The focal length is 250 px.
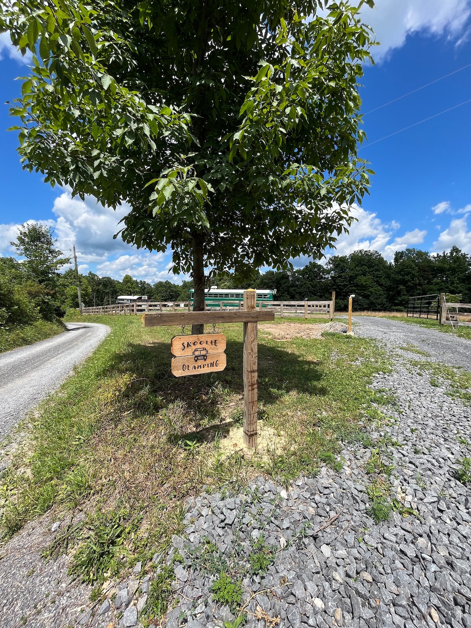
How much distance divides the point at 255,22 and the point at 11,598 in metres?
5.93

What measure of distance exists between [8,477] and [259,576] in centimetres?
296

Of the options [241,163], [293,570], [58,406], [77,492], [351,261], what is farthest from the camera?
[351,261]

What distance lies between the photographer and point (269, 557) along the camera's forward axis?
6.64 ft

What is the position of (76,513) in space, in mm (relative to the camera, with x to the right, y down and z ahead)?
(-1513, 1906, 2412)

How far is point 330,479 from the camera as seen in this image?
9.06 ft

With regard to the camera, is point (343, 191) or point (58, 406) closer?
point (343, 191)

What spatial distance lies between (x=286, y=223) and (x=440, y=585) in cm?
392

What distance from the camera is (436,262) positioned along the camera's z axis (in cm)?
5769

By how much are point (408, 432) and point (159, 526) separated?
341 centimetres

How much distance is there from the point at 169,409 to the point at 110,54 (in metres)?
4.77

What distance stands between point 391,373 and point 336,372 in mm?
1358

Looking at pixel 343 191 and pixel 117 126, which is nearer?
pixel 117 126

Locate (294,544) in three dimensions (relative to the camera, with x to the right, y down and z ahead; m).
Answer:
(0.50, 1.95, 2.14)

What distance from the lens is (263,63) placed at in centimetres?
248

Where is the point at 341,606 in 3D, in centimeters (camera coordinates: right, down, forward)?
(74, 204, 176)

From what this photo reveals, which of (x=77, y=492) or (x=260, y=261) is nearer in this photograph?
(x=77, y=492)

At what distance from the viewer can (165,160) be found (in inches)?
143

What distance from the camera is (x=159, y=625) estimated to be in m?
1.69

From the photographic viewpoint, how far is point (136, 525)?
2287mm

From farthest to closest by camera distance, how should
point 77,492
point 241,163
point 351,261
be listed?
point 351,261 > point 241,163 > point 77,492

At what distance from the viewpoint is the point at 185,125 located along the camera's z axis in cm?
304

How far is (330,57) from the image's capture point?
9.80 ft
